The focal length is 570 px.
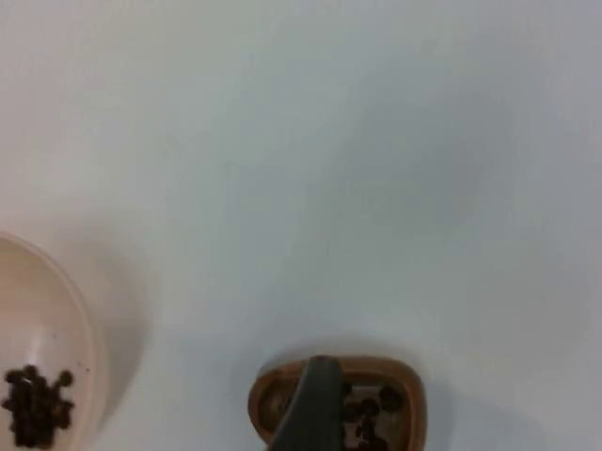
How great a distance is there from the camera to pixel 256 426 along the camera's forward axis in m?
0.32

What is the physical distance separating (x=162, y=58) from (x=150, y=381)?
221mm

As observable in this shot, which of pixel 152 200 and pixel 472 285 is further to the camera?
pixel 152 200

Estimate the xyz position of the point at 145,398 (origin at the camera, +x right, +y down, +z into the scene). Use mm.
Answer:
(-93, 95, 348)

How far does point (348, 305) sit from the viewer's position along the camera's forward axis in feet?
1.14

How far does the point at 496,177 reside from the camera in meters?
0.36

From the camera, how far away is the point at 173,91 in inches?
15.69

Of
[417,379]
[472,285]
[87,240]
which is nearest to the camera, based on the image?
[417,379]

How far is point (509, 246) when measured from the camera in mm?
348

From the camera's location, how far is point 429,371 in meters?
0.33

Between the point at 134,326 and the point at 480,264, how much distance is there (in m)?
0.22

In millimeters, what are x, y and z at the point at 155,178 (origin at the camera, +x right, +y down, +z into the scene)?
(-96, -42, 384)

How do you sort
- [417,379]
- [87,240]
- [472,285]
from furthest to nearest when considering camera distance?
1. [87,240]
2. [472,285]
3. [417,379]

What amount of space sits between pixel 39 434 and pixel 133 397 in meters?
0.06

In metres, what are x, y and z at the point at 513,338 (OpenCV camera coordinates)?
(0.123, 0.056, 0.334)

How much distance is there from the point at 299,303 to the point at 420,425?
3.92 inches

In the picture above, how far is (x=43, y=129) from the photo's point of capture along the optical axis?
15.81 inches

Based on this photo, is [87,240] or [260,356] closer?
[260,356]

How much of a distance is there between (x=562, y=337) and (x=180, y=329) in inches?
8.90

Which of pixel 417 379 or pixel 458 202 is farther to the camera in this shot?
pixel 458 202

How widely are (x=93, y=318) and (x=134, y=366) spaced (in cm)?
4.1

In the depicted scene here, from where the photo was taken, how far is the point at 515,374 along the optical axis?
1.080 feet

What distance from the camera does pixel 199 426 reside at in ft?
1.11
